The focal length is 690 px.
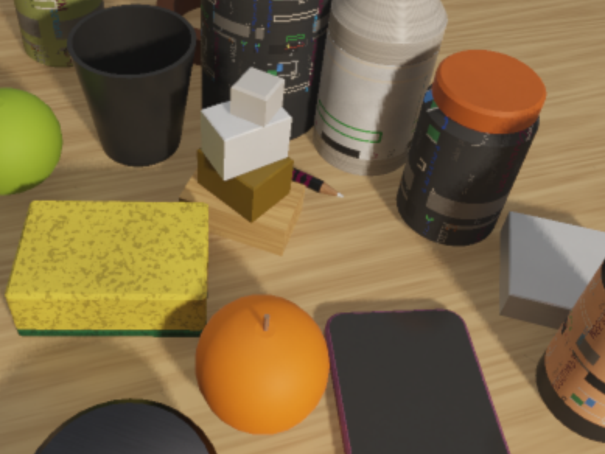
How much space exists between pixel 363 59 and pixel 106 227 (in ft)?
0.57

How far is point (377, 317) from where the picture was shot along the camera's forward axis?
0.38 meters

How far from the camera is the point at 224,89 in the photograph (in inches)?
17.44

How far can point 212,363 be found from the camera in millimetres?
310

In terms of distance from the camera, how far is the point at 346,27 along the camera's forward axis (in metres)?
0.39

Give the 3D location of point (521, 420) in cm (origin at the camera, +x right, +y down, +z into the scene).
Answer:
(10.7, 9.4, 36.3)

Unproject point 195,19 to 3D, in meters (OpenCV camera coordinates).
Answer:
(-0.090, -0.175, 0.562)

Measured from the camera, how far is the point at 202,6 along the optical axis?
41.7cm

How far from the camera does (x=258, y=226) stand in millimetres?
398

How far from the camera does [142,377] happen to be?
354 mm

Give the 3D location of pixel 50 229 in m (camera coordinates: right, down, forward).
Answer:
(-0.134, 0.002, 0.359)

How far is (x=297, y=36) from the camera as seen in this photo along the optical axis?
408 mm

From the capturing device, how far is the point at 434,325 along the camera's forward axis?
15.05 inches

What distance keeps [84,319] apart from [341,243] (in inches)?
6.16
